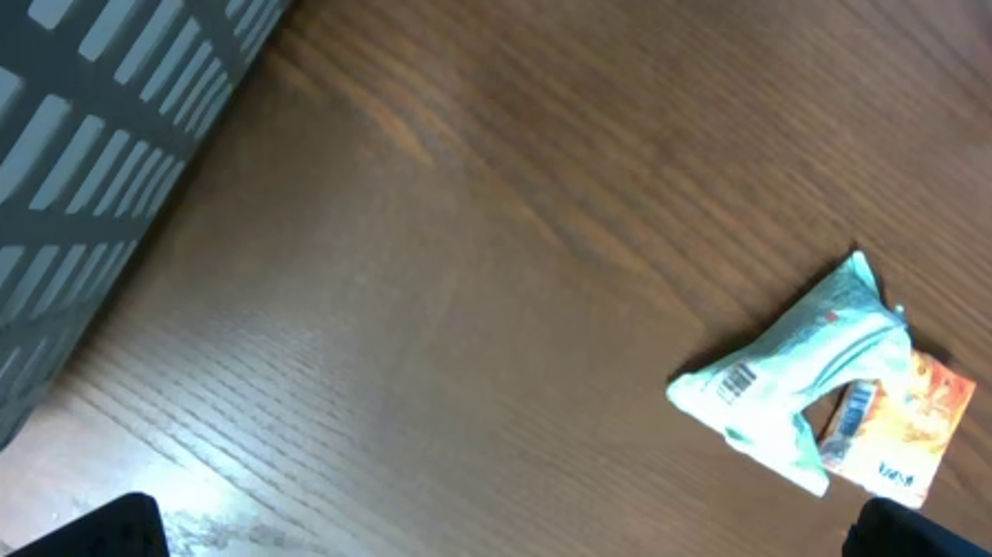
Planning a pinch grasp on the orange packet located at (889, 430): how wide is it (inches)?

2.2 inches

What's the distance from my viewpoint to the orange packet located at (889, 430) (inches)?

14.0 inches

